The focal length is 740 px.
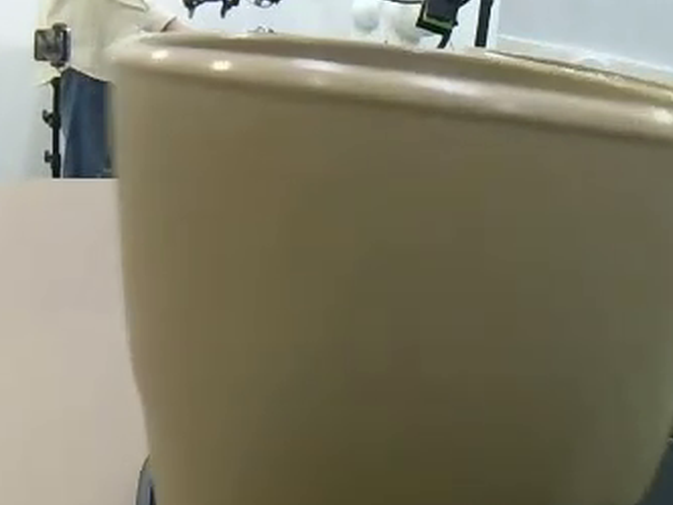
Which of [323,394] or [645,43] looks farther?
[645,43]

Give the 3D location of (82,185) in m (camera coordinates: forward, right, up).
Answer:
(0.626, -0.226, 0.063)

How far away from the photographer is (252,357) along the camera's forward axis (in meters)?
0.062

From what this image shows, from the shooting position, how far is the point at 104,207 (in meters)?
0.570

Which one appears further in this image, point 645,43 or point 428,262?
point 645,43

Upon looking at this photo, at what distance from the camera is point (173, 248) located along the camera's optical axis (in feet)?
0.202

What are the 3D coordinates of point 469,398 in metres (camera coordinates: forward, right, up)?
(0.061, 0.011, -0.012)

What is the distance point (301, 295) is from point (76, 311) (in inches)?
13.95

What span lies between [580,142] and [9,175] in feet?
9.884

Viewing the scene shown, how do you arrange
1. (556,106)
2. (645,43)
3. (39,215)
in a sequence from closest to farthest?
(556,106)
(39,215)
(645,43)

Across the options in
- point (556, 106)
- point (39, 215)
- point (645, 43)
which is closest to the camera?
point (556, 106)

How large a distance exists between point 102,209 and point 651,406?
543mm

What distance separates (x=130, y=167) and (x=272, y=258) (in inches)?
0.66

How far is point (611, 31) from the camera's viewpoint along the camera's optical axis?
6.546 ft

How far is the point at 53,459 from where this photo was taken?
0.847 feet

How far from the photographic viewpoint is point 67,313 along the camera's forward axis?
1.252 ft

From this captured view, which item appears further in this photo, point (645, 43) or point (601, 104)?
point (645, 43)

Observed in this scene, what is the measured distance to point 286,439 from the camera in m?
0.064

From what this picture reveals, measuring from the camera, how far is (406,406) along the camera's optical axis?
61 millimetres

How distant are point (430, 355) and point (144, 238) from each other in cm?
2.7

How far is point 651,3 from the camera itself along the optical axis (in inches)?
74.49

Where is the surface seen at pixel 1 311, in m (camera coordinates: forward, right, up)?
(0.375, -0.185, -0.028)

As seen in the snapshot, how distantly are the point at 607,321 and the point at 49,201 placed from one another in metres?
0.580
